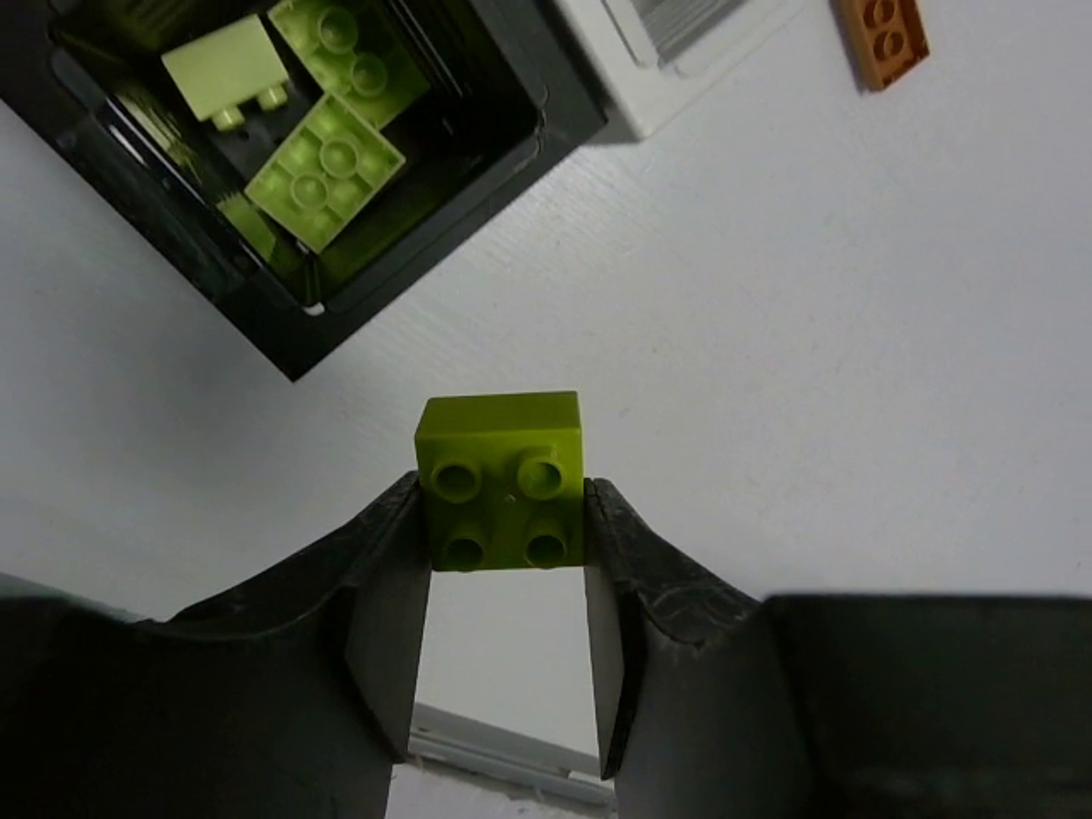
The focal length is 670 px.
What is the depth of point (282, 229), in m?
0.238
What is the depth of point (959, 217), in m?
0.385
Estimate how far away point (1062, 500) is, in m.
0.511
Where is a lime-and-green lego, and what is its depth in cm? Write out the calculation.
Pixel: (499, 456)
Edge pixels: (496, 397), (504, 567)
Size in the image = √((504 - 496)² + (567 - 397)²) = 170 px
Physical size ≈ 3.4 cm
Distance from the camera = focal length · physical size / size in the image = 670 · 3.4 / 170 = 13.4 cm
